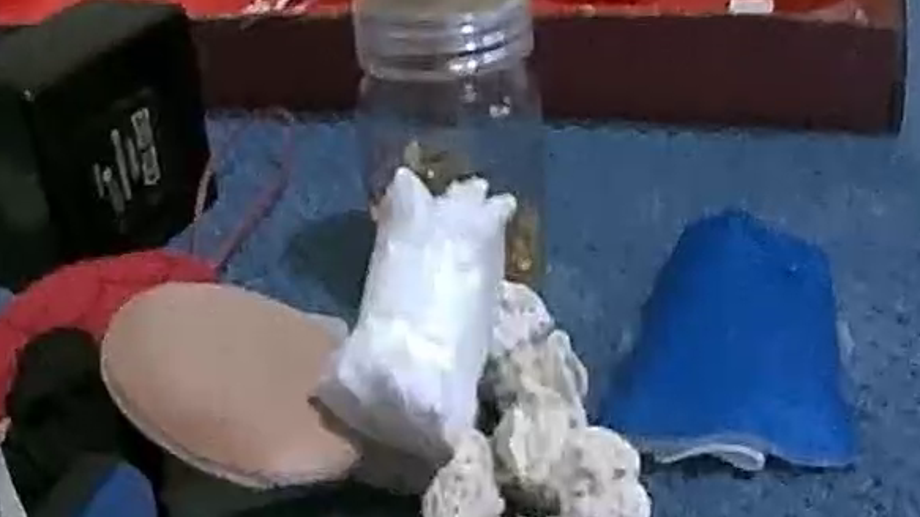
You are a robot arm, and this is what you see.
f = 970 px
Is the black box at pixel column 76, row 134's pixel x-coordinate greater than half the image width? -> no
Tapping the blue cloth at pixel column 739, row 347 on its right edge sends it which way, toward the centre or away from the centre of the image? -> toward the centre
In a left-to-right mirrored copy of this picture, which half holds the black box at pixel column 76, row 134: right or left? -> right
